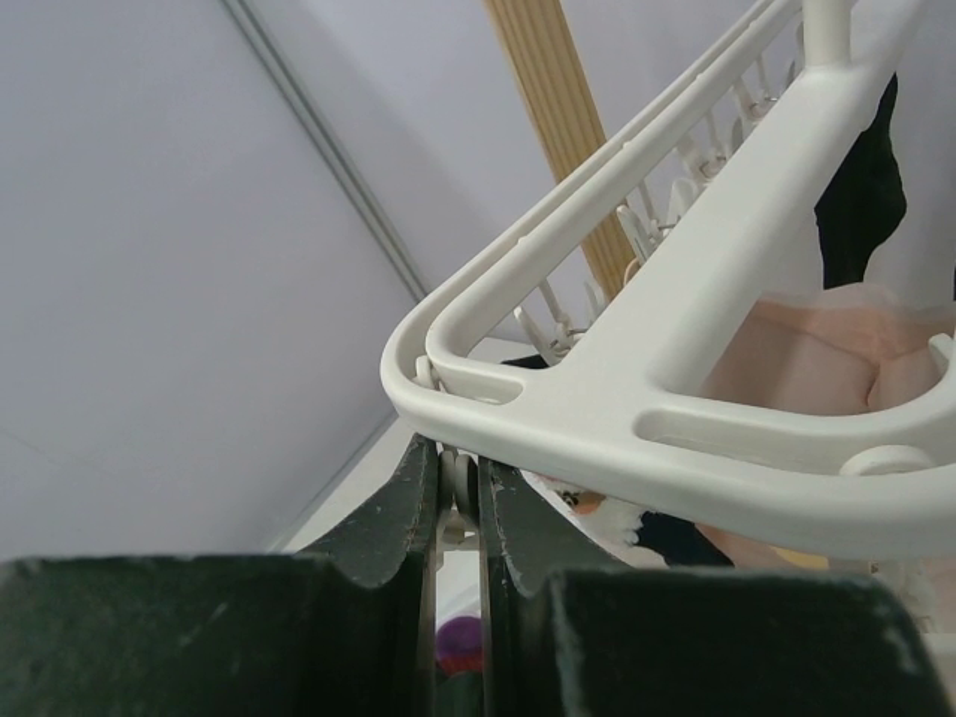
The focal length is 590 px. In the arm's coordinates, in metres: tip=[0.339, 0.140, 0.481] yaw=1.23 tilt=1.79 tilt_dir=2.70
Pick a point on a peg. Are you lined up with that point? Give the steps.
Peg: at (453, 523)
Going straight down, the gripper lands at: (463, 442)
Offset right in the image ~ -0.002 m
Offset up in the image ~ -0.024 m
Image right, in the arm's axes = (cos(yaw), sin(yaw)) = (cos(1.23), sin(1.23)) = (0.334, 0.942)
Image up, in the arm's axes = (-sin(yaw), cos(yaw)) = (-0.942, 0.334)
Move = offset right * image right + offset up * image up = -0.002 * (0.334, 0.942) + (-0.024) * (-0.942, 0.334) = (0.022, -0.010) m
Target = tip + move = (0.339, 0.140) + (0.022, -0.010) = (0.361, 0.130) m
Length of the move = sqrt(0.022**2 + (-0.010)**2) = 0.024 m
Lined up (within 0.02 m)? 0.024 >= 0.02, so no
